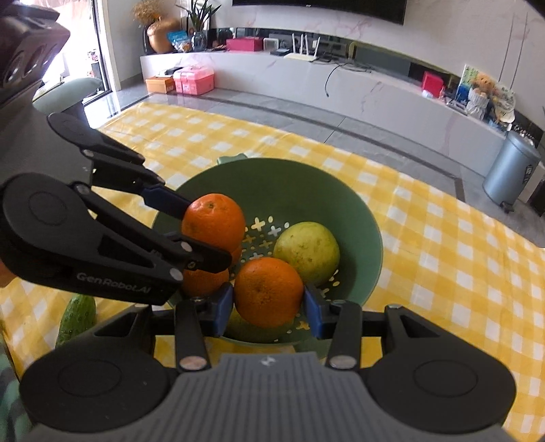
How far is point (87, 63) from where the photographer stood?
1.765 metres

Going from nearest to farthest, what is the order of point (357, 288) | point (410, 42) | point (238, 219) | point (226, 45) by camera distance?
1. point (238, 219)
2. point (357, 288)
3. point (410, 42)
4. point (226, 45)

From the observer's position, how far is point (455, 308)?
0.228 meters

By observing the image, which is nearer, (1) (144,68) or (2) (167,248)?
(2) (167,248)

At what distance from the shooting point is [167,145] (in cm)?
42.6

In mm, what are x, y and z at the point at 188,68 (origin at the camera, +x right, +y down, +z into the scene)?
(-632, -1261, 1636)

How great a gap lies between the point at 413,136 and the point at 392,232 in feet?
4.286

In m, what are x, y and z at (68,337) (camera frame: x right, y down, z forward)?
(-0.187, 0.101, 0.167)

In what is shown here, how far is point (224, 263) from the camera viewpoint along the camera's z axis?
16.4cm

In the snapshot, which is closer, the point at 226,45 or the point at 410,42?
the point at 410,42

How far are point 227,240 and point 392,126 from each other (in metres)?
1.496

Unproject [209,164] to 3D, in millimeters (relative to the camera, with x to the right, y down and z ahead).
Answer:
(-93, -102, 386)

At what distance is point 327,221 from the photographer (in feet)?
0.861

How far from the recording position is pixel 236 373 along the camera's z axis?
5.0 cm

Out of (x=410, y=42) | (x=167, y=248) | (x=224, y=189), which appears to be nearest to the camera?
(x=167, y=248)

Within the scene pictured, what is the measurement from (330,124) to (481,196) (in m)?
0.949

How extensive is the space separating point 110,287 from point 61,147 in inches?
3.27

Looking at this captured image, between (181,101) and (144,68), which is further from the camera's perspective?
(144,68)

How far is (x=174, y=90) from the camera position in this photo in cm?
174.0

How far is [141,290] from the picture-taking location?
93 millimetres

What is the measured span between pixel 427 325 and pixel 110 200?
0.397 m

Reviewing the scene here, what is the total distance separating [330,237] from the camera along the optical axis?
0.227 metres

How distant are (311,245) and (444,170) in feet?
4.361
